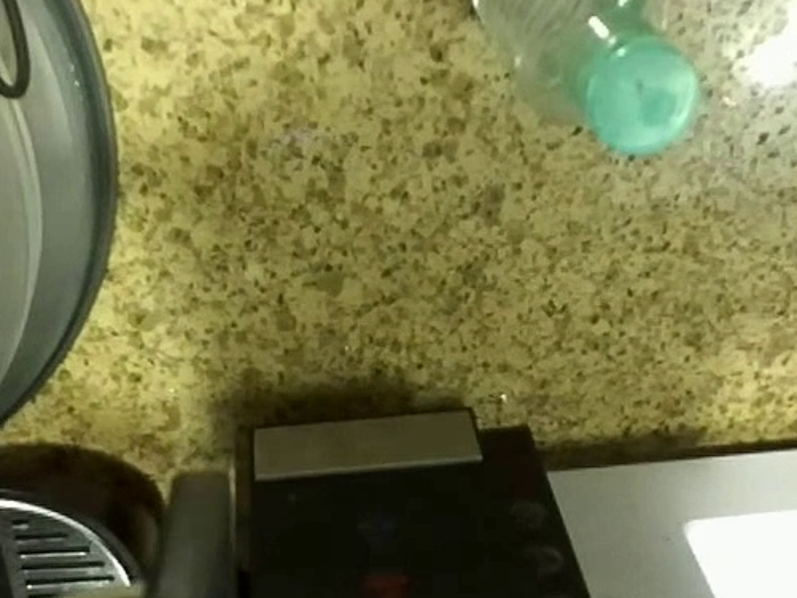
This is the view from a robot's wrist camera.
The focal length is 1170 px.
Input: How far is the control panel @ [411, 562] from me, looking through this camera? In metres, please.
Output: Roughly 0.326 m.
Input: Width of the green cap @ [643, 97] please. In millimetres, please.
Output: 25 mm wide.
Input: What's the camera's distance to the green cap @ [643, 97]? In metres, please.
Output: 0.232 m.
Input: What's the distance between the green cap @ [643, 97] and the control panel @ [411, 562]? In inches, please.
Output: Around 5.8 in.
